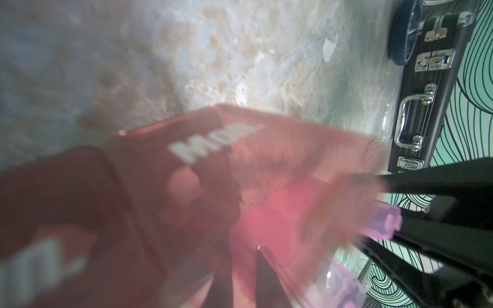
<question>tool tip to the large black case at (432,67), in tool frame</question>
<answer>Right by 30.5cm, up by 8.2cm, forward by 24.5cm.</answer>
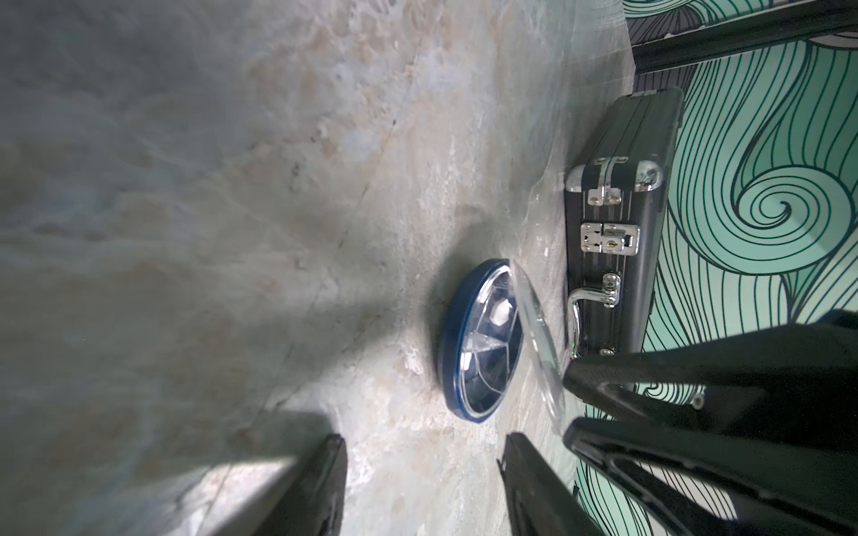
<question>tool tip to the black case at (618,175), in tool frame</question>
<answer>Right by 14.7cm, up by 4.6cm, forward by 17.0cm.</answer>
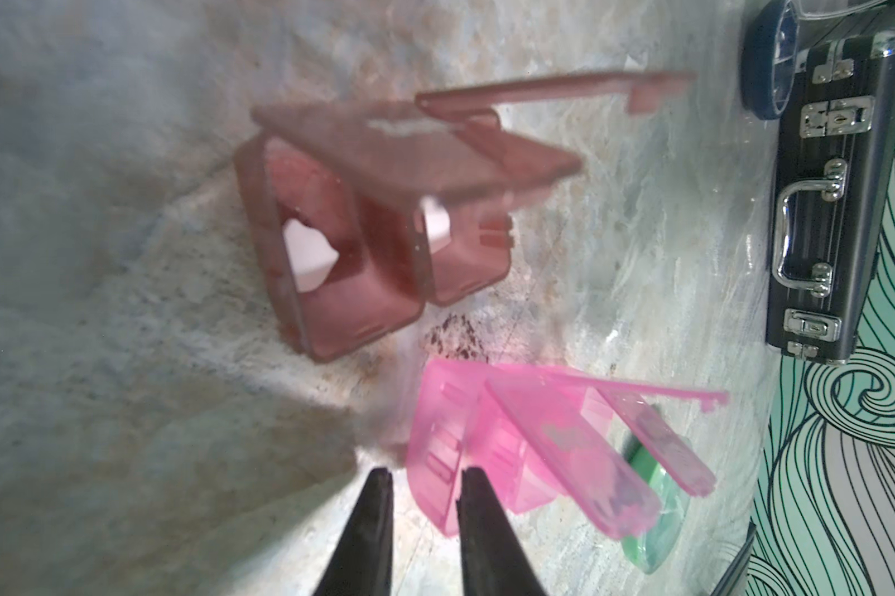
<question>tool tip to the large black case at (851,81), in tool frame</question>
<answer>Right by 33.8cm, up by 7.7cm, forward by 26.4cm.</answer>
